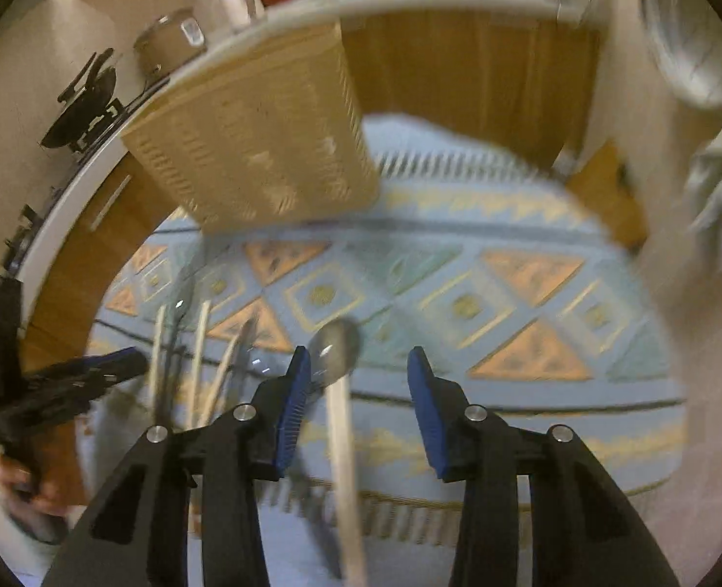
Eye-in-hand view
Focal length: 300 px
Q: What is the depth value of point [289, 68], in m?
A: 0.126 m
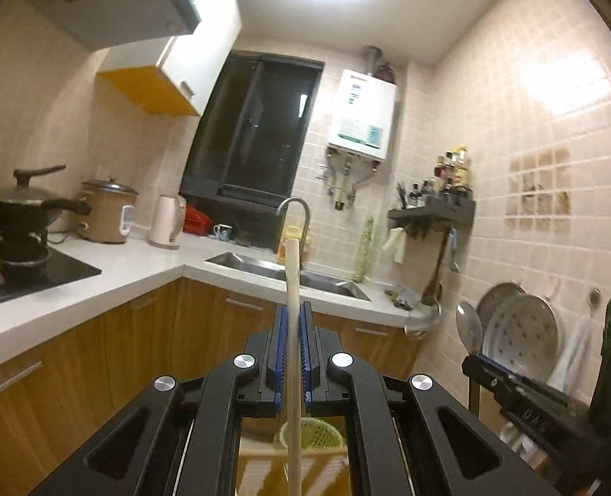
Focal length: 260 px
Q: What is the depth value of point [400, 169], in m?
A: 1.302 m
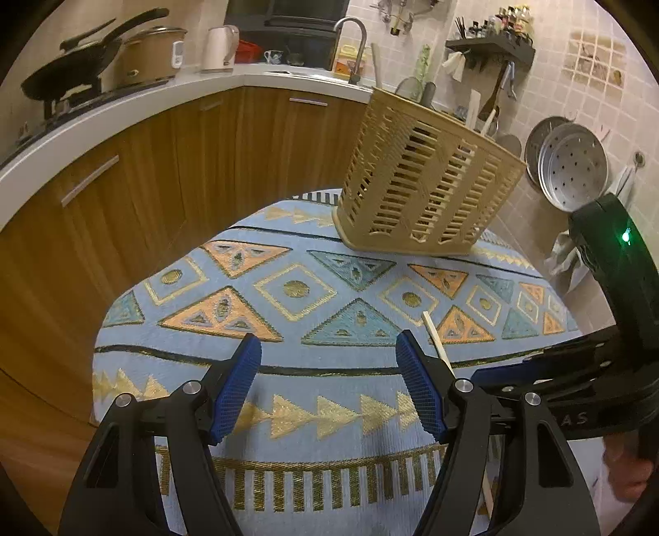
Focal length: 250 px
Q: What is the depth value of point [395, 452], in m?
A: 0.124 m
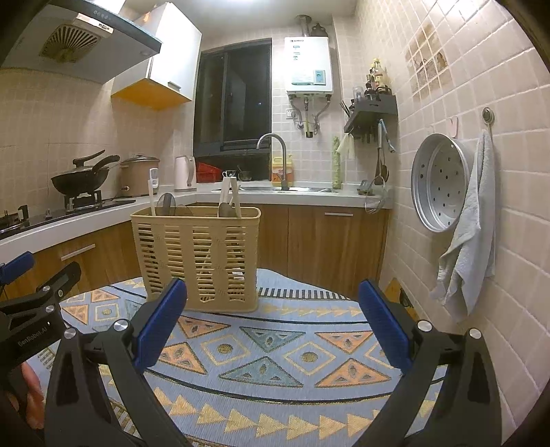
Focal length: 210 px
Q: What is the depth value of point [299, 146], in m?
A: 1.498 m
